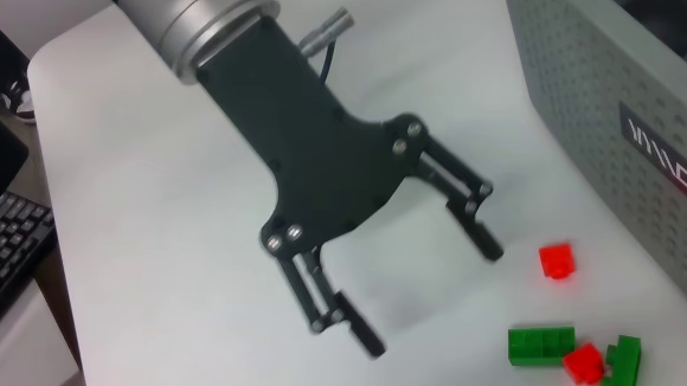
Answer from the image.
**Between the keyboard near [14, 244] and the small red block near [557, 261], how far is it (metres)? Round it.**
0.64

